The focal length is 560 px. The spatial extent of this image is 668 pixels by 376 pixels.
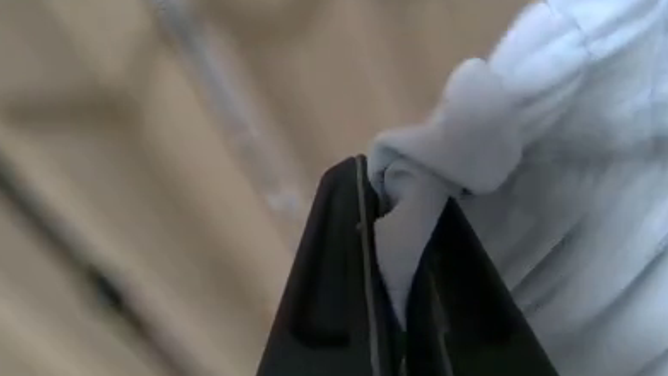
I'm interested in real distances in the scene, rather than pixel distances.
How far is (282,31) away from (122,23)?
166mm

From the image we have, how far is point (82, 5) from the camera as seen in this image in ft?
1.804

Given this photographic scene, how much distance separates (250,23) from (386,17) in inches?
6.05

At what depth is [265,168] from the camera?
2.300 ft

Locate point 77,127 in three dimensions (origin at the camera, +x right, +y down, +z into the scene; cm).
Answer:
(-28.7, -6.8, 63.0)

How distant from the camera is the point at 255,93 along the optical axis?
25.67 inches

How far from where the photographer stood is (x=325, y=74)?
656mm

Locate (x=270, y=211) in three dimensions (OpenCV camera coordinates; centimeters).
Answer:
(-8.2, 3.0, 73.1)

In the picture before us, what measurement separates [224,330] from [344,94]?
0.408 meters

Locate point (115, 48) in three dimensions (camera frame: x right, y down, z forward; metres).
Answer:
(-0.225, -0.144, 0.581)

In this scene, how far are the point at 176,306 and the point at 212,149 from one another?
25.9cm

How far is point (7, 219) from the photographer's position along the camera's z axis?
653mm

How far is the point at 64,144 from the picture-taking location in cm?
63.4

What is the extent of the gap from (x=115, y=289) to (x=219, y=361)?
209mm

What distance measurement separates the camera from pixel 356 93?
0.676 m

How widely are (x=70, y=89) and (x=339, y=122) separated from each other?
0.305m

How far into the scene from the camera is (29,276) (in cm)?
70.9

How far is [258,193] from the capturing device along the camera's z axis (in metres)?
0.710
